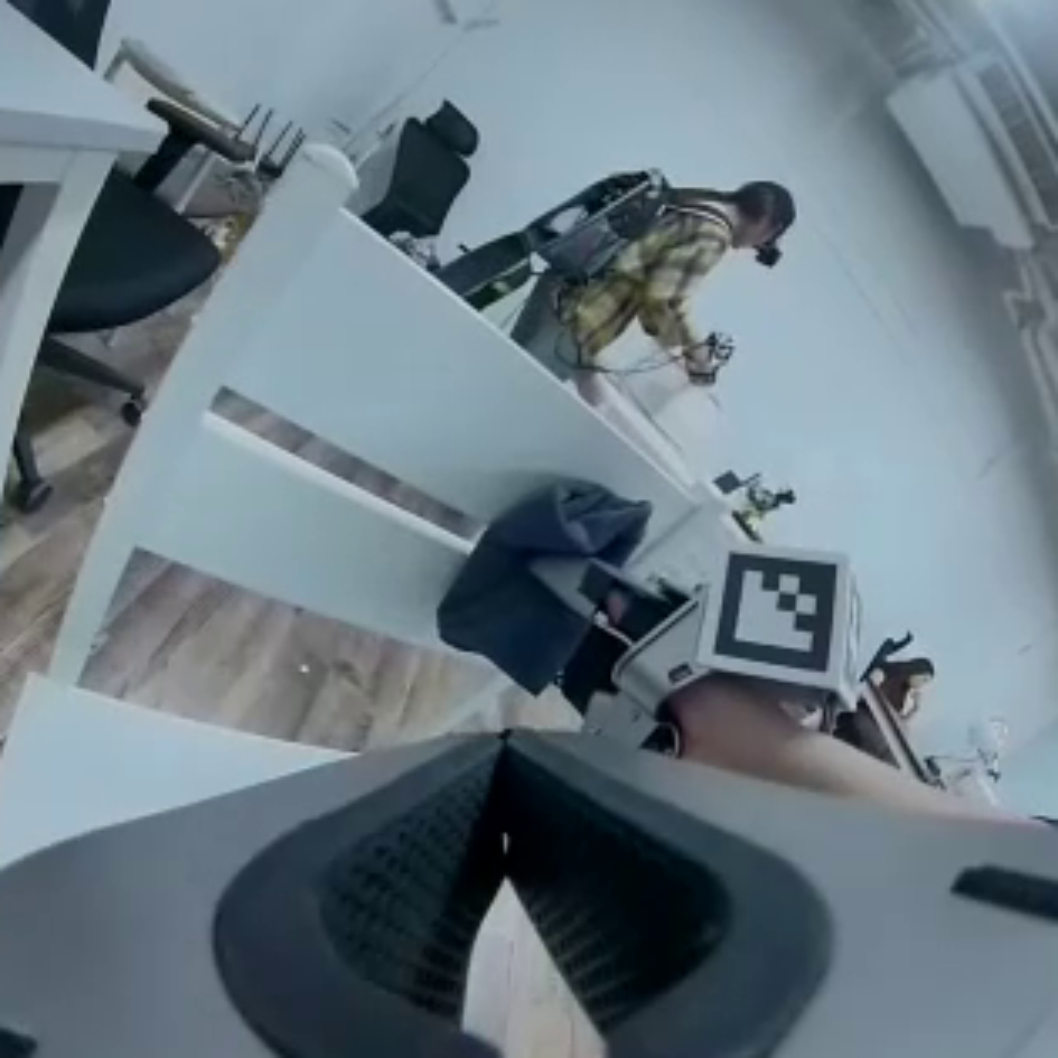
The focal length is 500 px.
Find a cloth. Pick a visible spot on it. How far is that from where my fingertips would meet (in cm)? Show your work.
Where the fingertips would meet: at (534, 731), depth ≈ 11.0 cm
Cloth: at (502, 616), depth ≈ 33.2 cm
Forward = object depth − fingertip depth = 33.2 − 11.0 = 22.2 cm
Right of the fingertips ≈ -0.6 cm
Down from the fingertips ≈ 2.5 cm
Distance = √(forward² + right² + down²) = √(22.2² + (-0.6)² + 2.5²) = 22.3 cm
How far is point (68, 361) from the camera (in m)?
0.829
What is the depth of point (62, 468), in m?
0.818
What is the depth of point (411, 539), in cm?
32.3
